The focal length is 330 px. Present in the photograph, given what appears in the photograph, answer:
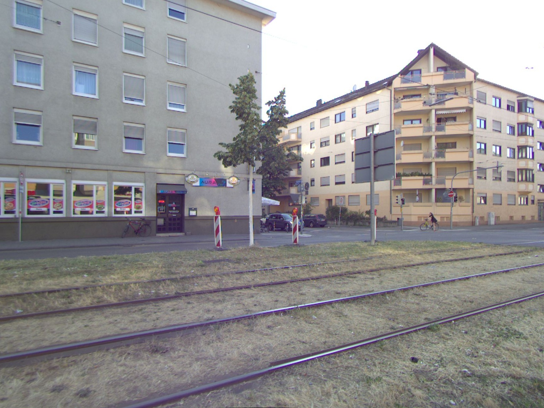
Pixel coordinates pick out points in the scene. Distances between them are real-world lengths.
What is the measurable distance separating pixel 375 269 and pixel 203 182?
596 inches

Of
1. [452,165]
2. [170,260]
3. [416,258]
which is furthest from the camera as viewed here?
[452,165]

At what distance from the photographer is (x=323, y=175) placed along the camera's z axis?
49.0m

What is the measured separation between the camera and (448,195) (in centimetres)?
3223

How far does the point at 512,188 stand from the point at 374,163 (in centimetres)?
3949

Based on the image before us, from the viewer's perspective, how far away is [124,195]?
883 inches

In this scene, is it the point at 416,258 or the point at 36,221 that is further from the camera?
the point at 36,221

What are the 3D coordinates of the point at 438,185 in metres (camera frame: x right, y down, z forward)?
(18.18, -1.99, 37.48)

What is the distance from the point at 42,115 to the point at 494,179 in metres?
45.2

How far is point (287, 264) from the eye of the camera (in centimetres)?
848

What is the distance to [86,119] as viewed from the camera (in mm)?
17659

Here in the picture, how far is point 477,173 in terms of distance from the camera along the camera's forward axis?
1544 inches

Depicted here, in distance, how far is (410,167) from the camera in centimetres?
3955

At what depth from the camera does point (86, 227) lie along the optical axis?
1756cm

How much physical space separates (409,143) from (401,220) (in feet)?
28.8

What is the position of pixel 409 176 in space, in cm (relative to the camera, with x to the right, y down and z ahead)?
(1510, -288, 3741)

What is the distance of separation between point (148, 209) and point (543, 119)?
53979mm

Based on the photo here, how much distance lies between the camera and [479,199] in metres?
39.8

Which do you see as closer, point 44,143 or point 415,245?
point 415,245

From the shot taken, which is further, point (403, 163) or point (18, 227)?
point (403, 163)

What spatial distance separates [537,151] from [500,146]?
9.55 metres

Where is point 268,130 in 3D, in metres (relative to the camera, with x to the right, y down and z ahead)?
(-0.14, -2.46, 11.70)

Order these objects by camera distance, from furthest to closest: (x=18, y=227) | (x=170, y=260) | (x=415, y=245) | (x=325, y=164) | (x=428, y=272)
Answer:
(x=325, y=164) > (x=18, y=227) > (x=415, y=245) > (x=170, y=260) > (x=428, y=272)
